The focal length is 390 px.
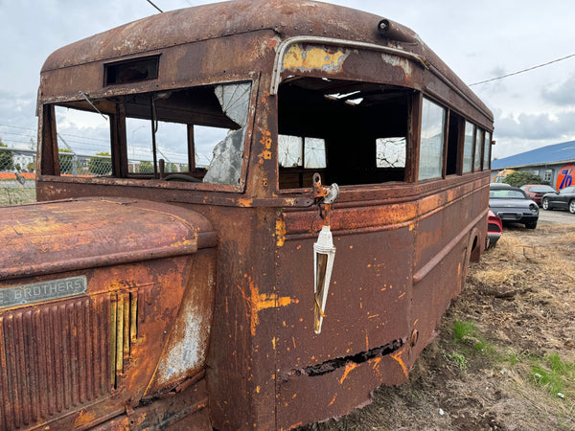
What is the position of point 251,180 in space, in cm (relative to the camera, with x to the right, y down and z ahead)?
(-17, -16, 181)

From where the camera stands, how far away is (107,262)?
156 centimetres

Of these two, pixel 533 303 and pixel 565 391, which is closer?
pixel 565 391

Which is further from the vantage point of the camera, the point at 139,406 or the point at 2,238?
the point at 139,406

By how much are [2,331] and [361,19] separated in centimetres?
209

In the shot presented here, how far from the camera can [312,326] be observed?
204cm

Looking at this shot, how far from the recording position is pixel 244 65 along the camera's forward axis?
1822 mm

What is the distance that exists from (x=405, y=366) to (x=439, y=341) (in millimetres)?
1163

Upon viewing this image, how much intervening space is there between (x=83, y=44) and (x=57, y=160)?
2.80 feet

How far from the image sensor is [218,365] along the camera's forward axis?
78.9 inches

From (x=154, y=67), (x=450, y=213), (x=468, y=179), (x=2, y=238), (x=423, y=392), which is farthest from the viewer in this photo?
(x=468, y=179)

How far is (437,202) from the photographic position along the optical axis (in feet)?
9.78

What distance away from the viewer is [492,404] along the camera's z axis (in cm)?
274

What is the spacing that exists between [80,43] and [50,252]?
1.65 m

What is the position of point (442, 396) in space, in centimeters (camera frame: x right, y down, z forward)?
(111, 129, 277)

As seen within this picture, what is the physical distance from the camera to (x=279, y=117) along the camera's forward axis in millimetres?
4309

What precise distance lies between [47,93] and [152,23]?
39.2 inches

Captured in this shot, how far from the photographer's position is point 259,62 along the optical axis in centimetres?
179

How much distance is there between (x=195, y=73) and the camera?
194 centimetres

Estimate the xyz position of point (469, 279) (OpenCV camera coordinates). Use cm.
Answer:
(265, 93, 564)

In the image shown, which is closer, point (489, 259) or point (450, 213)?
point (450, 213)

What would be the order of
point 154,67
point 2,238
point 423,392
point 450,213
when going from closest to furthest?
1. point 2,238
2. point 154,67
3. point 423,392
4. point 450,213

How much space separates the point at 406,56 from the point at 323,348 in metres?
1.67
